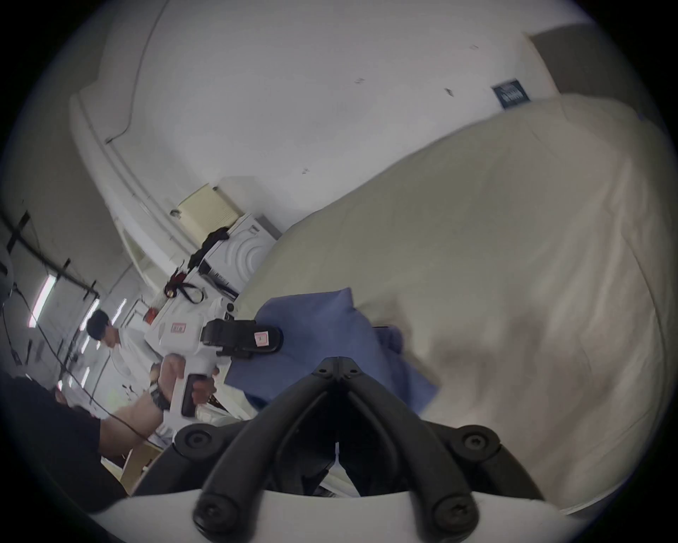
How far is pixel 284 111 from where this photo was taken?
0.916 meters

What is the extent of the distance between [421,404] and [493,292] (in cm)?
15.1

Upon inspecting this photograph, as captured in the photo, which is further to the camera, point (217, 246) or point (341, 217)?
point (217, 246)

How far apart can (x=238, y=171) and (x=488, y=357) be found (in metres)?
1.769

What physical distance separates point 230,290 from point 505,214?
147.7 centimetres

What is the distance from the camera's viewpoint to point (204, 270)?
1.176 metres

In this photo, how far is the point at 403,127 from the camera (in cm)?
81.6

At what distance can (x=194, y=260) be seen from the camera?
130.7 cm

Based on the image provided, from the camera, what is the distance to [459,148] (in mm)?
515

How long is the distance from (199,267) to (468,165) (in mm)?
1487

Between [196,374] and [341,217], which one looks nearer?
[196,374]

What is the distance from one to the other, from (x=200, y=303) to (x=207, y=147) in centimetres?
126.7

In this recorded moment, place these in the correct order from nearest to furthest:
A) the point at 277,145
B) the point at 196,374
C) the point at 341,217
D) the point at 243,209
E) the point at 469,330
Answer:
the point at 469,330, the point at 196,374, the point at 341,217, the point at 277,145, the point at 243,209

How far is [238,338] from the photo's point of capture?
0.226 meters

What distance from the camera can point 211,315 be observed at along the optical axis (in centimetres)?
26.3

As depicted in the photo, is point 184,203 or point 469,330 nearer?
point 469,330

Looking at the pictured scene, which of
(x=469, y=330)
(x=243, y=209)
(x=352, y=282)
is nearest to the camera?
(x=469, y=330)

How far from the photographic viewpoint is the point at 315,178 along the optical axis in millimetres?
1216

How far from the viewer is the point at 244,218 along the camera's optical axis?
1432 mm

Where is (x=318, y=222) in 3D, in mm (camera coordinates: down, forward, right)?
(-255, 1006, -106)

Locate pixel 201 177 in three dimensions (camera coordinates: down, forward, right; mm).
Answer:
(-908, 1508, -1326)

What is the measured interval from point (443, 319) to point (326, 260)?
0.414m

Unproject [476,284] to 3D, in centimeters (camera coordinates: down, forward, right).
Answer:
(1.5, 21.7, 17.6)
